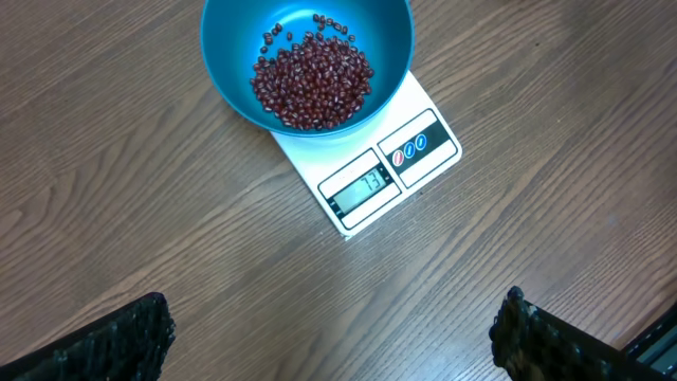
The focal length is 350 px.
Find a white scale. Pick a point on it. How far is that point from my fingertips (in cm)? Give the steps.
Where the fingertips would meet: pixel (336, 313), depth ≈ 9.5 cm
White scale: pixel (365, 167), depth ≈ 34.5 cm
Ahead = object depth - fingertip depth = 34.5 - 9.5 = 25.0 cm
Right of the fingertips ≈ 2.6 cm
Down from the fingertips ≈ -5.7 cm
Straight-line distance = √(ahead² + right² + down²) = √(25.0² + 2.6² + (-5.7)²) = 25.8 cm
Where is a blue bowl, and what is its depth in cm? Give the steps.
Location: (238, 20)
Opposite edges: (207, 68), (408, 68)
Size in pixels = 408 - 207 = 201 px
Actual size ≈ 15.9 cm
Distance from the camera = focal length · actual size / size in pixels = 350 · 15.9 / 201 = 27.7 cm
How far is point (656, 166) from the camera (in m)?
0.38
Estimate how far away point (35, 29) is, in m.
0.37
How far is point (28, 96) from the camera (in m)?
0.36
